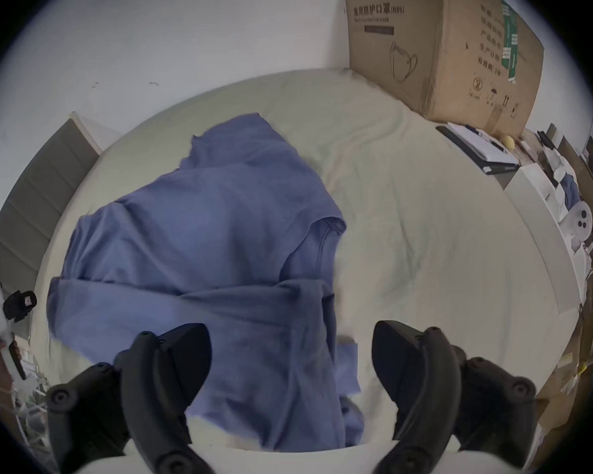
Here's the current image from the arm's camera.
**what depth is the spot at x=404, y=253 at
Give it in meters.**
0.177 meters

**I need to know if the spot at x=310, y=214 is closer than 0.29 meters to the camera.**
yes

